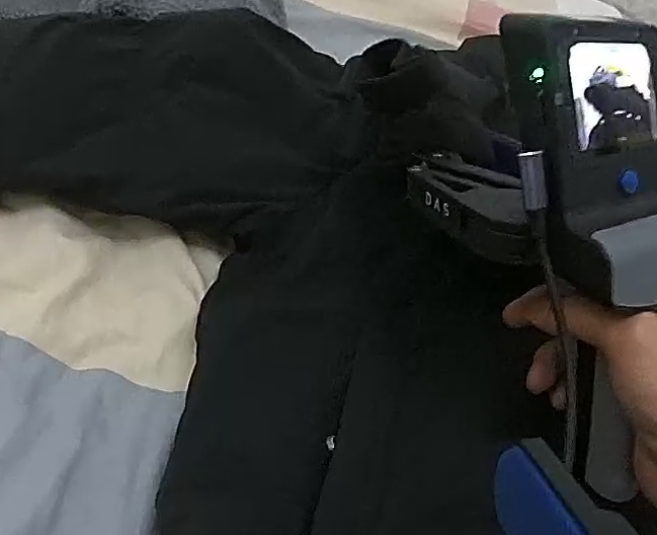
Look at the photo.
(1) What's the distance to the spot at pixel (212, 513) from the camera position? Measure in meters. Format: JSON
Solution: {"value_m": 0.231}
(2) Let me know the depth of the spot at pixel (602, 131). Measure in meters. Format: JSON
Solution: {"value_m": 0.223}
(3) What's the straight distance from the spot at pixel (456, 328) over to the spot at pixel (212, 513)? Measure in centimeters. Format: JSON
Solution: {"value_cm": 17.4}
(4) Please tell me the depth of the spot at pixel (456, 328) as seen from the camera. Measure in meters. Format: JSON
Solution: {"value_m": 0.344}
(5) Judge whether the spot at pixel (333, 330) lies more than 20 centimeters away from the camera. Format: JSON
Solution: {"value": true}
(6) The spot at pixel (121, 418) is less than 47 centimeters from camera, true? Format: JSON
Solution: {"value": true}
